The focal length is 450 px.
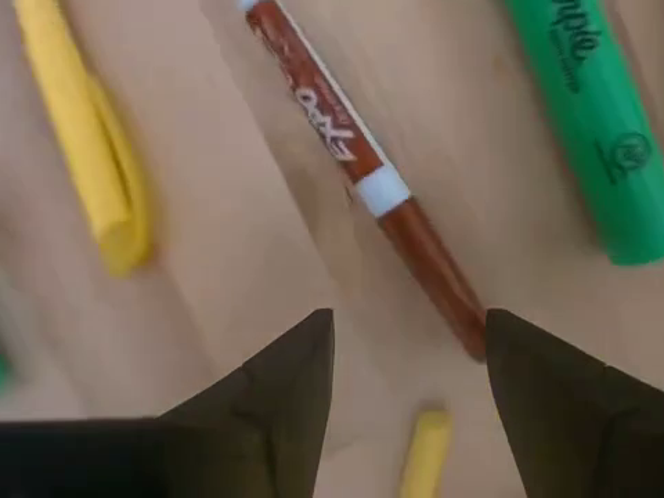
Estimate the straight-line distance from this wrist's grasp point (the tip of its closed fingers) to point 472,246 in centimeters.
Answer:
2.9

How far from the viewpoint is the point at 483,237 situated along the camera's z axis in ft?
0.385

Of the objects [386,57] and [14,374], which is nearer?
[386,57]

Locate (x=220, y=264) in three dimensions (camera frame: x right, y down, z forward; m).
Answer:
(-0.032, 0.005, 0.133)

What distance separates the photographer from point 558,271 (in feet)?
0.377

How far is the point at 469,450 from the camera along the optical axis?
128mm

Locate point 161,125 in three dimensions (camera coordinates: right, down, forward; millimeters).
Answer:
(-47, -34, 129)

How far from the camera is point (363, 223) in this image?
0.123 meters

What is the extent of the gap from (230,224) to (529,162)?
8.3 cm

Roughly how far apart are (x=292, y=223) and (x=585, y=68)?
3.18 inches

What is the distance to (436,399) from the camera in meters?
0.127

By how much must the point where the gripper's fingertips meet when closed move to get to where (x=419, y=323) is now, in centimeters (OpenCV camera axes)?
(0.5, 0.2, 1.7)

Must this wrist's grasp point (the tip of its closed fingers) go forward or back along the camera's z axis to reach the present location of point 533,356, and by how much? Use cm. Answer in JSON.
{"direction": "back", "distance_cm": 3.0}

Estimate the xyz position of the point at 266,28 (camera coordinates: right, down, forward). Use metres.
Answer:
(-0.016, -0.054, 0.111)

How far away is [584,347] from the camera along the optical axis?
0.384 ft

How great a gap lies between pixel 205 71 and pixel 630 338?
136mm

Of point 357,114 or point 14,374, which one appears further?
point 14,374

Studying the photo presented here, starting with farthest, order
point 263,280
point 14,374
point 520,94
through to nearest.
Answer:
1. point 14,374
2. point 263,280
3. point 520,94

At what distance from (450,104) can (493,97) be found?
0.036 feet

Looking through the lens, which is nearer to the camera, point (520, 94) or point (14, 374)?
point (520, 94)

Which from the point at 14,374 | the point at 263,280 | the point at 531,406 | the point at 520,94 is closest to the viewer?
the point at 531,406

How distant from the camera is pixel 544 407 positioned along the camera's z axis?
0.075m

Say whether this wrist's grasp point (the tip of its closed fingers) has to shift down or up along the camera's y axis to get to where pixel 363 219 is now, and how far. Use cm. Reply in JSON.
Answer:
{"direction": "up", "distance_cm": 2.7}

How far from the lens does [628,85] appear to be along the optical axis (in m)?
0.092

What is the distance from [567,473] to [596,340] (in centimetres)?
6.0

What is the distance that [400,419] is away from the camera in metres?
0.130

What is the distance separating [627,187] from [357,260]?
6.8cm
